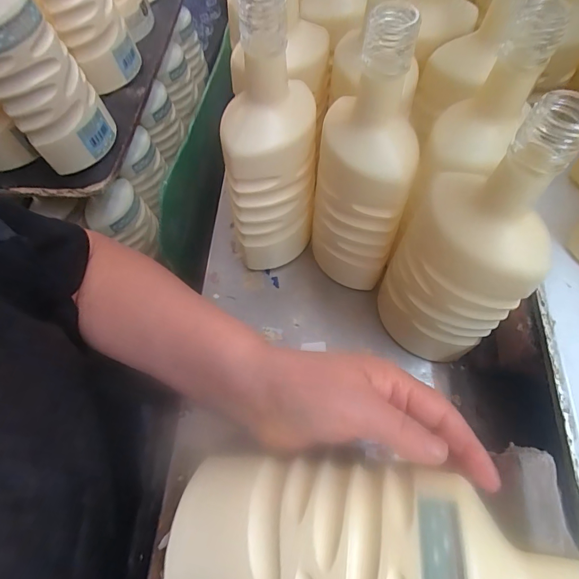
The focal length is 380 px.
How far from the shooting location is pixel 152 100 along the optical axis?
65.7 cm

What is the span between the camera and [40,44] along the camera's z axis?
0.37 m

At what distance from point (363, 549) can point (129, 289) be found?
9.34 inches

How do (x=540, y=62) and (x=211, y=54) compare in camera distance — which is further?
(x=211, y=54)

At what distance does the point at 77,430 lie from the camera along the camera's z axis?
0.873 ft

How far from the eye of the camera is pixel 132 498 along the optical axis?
328 millimetres

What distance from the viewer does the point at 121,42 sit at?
0.50 meters

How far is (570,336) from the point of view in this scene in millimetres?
264

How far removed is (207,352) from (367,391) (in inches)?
4.29

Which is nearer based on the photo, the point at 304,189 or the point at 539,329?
the point at 539,329

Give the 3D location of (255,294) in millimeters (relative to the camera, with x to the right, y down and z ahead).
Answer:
(-38, 5, 430)

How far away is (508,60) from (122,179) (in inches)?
21.13

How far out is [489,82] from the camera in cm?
26.6

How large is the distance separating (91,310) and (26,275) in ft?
0.18

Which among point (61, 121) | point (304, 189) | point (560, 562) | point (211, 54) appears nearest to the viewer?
point (560, 562)

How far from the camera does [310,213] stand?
40.9 centimetres

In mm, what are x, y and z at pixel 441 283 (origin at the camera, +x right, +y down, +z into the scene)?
(113, -4, 277)

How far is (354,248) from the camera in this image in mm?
355

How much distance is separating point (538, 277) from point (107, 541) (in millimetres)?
339

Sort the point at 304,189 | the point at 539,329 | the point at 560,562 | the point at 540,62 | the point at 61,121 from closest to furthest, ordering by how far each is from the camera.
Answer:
the point at 560,562, the point at 540,62, the point at 539,329, the point at 304,189, the point at 61,121

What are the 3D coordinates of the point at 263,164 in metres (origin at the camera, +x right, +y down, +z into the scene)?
(-0.020, -0.098, 0.298)

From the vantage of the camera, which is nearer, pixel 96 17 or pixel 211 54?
pixel 96 17

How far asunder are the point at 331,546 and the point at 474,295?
180 millimetres
